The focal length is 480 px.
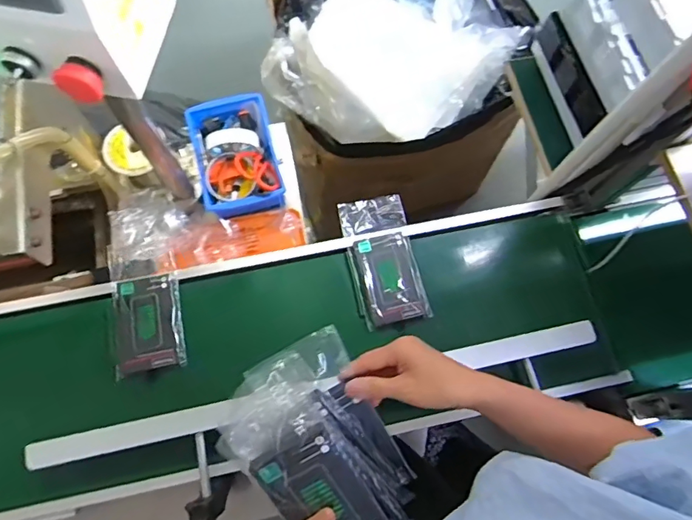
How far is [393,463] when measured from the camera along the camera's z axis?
0.505 m

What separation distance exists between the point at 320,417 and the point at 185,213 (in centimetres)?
49.9

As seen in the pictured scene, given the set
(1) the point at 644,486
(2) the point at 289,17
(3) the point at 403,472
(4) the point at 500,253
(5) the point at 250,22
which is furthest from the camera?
(5) the point at 250,22

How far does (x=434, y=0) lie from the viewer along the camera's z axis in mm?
1150

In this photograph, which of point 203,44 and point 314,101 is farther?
point 203,44

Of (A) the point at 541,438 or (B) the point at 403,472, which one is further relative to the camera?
(B) the point at 403,472

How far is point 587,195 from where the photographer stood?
820 mm

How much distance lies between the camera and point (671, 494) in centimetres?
35.5

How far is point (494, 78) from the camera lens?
1.098m

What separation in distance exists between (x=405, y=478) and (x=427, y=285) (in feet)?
2.158

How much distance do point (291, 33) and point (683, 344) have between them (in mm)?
1014

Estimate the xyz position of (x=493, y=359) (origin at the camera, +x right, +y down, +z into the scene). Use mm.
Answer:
(208, 140, 680)

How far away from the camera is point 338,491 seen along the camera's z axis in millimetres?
444

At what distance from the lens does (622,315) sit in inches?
32.16

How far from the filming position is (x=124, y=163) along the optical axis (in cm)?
77.8

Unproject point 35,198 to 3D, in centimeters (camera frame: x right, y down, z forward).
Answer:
(-36.5, -7.2, 56.8)

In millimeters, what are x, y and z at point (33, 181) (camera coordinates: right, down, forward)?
(-372, -93, 576)

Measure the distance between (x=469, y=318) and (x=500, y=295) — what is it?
4.60 inches

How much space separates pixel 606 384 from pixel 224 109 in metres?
0.744

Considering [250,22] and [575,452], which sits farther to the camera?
[250,22]

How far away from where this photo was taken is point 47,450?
1.958ft

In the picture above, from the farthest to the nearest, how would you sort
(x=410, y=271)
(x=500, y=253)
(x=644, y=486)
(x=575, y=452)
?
(x=500, y=253) > (x=410, y=271) > (x=575, y=452) > (x=644, y=486)

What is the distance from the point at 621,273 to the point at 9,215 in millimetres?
859
